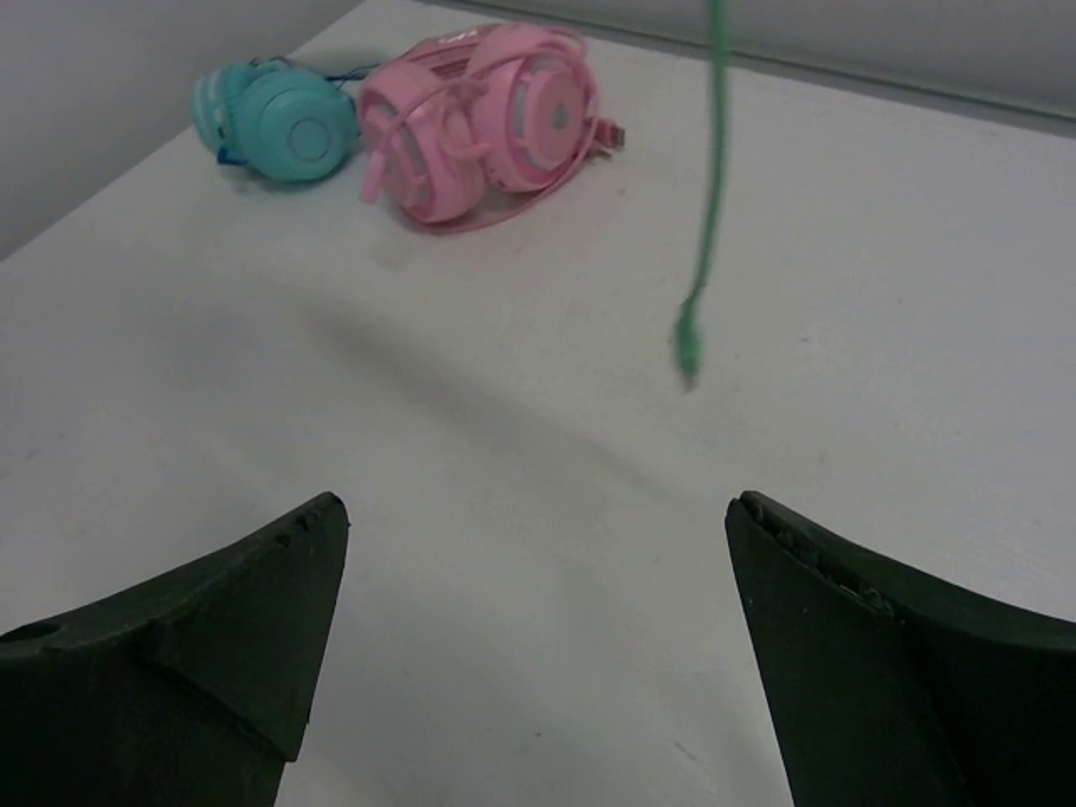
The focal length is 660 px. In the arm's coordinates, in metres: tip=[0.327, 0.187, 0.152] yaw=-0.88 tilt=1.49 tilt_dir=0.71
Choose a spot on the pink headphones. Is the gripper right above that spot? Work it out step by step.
Pink headphones: pixel (491, 105)
Spot straight below the gripper: (627, 692)
Gap right in the image ≈ -0.046 m
Gap up in the image ≈ 0.321 m
Image right, in the arm's axes = (cos(yaw), sin(yaw)) = (cos(-0.88), sin(-0.88)) = (0.637, -0.771)
Image up, in the arm's axes = (-sin(yaw), cos(yaw)) = (0.771, 0.637)
Move = gap right × image right + gap up × image up = -0.046 × (0.637, -0.771) + 0.321 × (0.771, 0.637) = (0.218, 0.240) m
New position = tip + move = (0.327, 0.187) + (0.218, 0.240) = (0.545, 0.427) m
Length of the move = √(0.218² + 0.240²) = 0.324 m
Lined up (within 0.02 m)? 0.324 ≥ 0.02, so no
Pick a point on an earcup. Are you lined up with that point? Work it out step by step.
Earcup: pixel (434, 185)
Spot straight below the gripper: (627, 692)
Gap right in the image ≈ -0.093 m
Gap up in the image ≈ 0.299 m
Image right, in the arm's axes = (cos(yaw), sin(yaw)) = (cos(-0.88), sin(-0.88)) = (0.637, -0.771)
Image up, in the arm's axes = (-sin(yaw), cos(yaw)) = (0.771, 0.637)
Move = gap right × image right + gap up × image up = -0.093 × (0.637, -0.771) + 0.299 × (0.771, 0.637) = (0.171, 0.262) m
New position = tip + move = (0.327, 0.187) + (0.171, 0.262) = (0.498, 0.449) m
Length of the move = √(0.171² + 0.262²) = 0.313 m
Lined up (within 0.02 m)? 0.313 ≥ 0.02, so no
